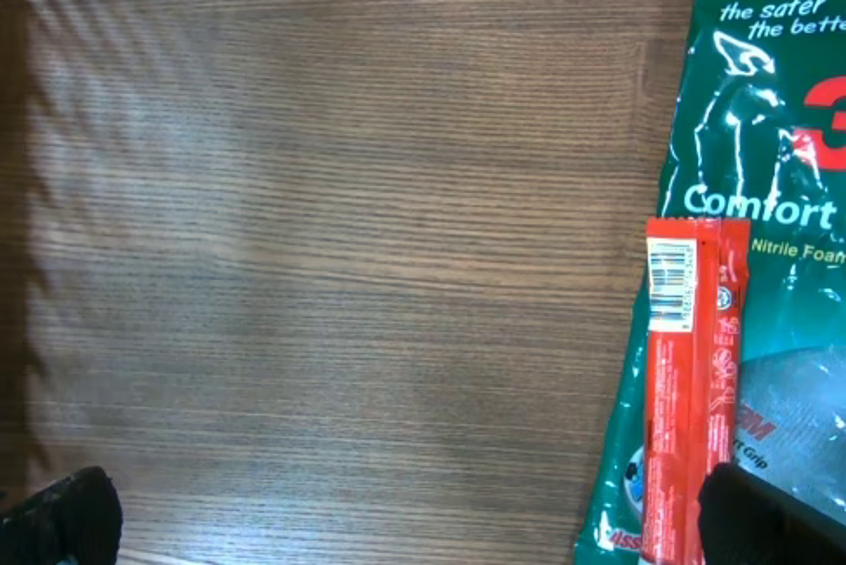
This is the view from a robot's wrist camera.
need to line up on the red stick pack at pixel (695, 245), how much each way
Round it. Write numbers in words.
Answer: ten centimetres right, zero centimetres up
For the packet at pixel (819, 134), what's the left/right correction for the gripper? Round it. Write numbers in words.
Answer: thirteen centimetres right
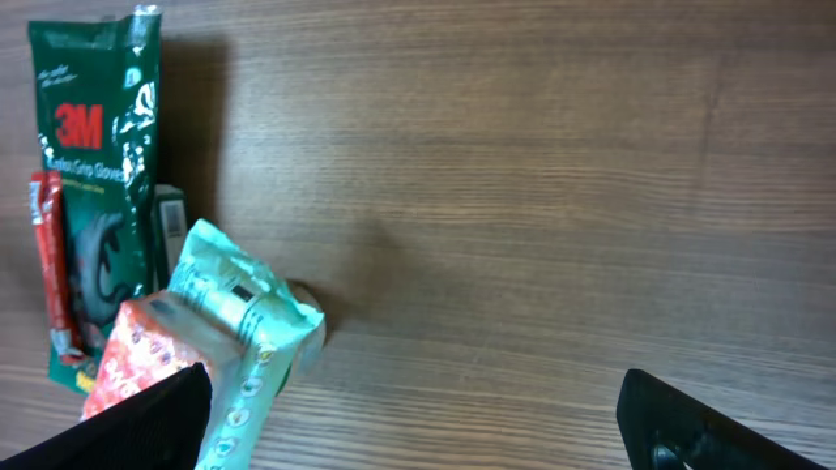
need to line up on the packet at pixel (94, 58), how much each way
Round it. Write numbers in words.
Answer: twenty-two centimetres left, six centimetres up
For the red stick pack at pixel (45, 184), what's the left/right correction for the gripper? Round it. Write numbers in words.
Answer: twenty-eight centimetres left
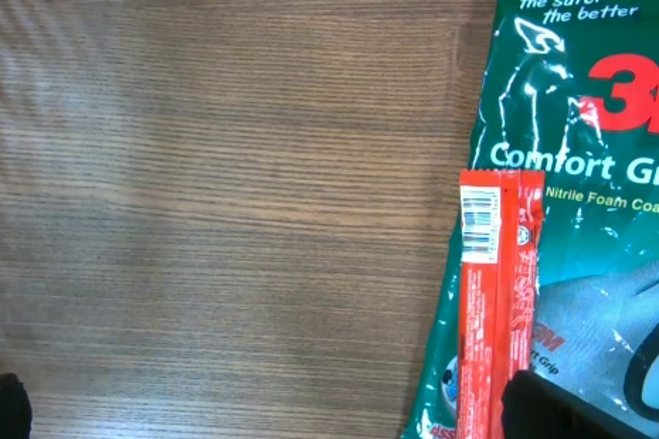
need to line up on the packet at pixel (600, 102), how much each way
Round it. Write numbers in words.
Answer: thirteen centimetres right, four centimetres up
